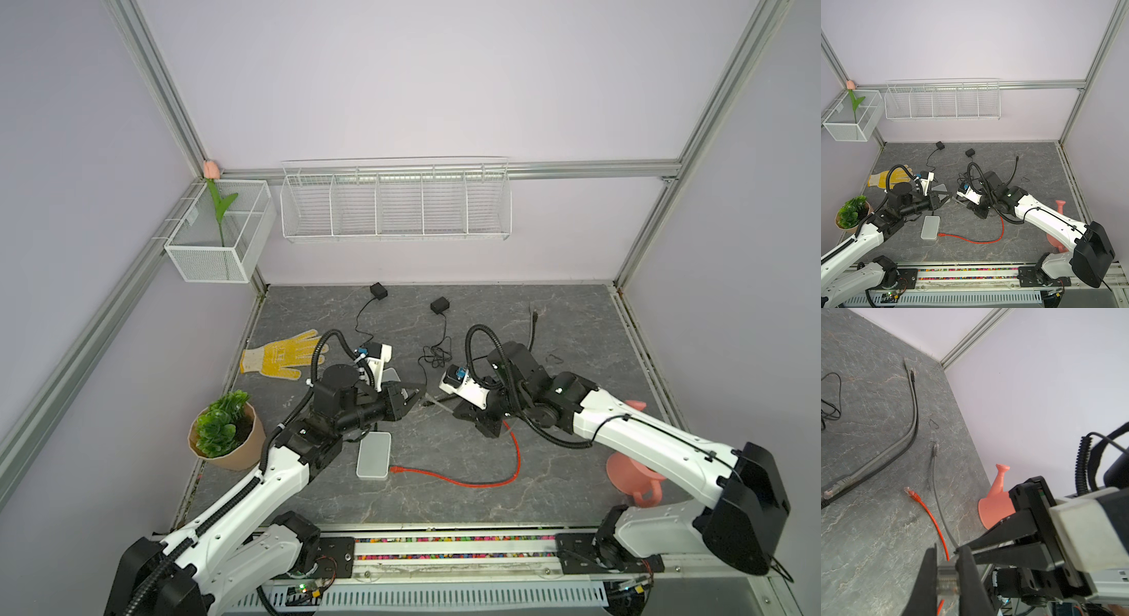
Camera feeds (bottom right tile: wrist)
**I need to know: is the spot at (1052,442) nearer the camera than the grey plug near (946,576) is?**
No.

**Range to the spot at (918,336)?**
60 centimeters.

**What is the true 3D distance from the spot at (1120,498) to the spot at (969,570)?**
8 centimeters.

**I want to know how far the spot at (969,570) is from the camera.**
8 centimeters.

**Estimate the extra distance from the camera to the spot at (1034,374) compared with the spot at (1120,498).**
59 centimeters.

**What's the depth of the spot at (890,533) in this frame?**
28 centimeters.

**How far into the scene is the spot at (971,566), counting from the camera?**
8 centimeters.

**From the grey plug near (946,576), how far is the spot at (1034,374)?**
75 centimeters.

